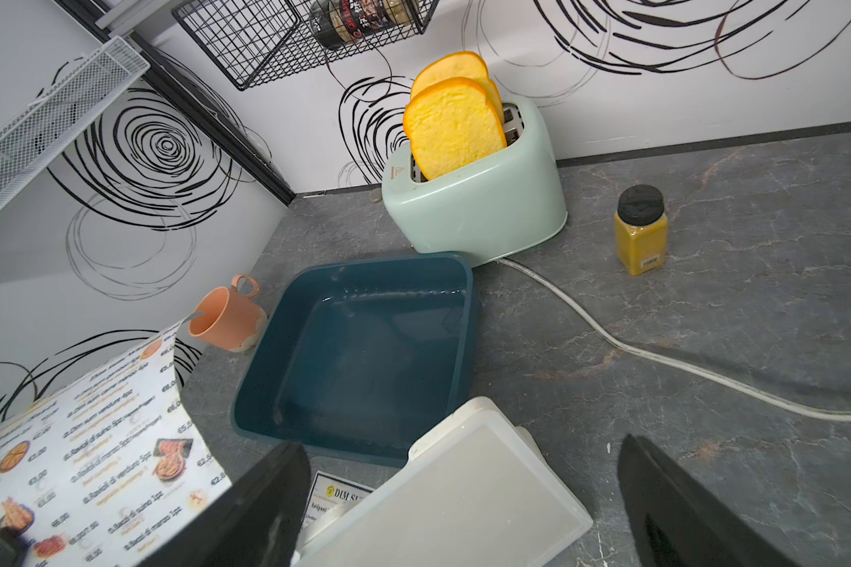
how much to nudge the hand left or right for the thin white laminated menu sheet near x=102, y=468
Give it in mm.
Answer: From here, 195 mm left.
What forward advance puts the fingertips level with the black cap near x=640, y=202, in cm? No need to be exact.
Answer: Estimated 28 cm.
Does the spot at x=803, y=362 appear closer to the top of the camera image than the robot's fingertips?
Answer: Yes.
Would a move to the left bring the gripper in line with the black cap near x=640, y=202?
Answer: No.
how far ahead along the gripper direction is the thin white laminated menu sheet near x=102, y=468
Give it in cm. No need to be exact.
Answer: The thin white laminated menu sheet near x=102, y=468: 5 cm.
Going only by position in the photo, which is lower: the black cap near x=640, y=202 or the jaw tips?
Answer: The jaw tips are lower in the photo.
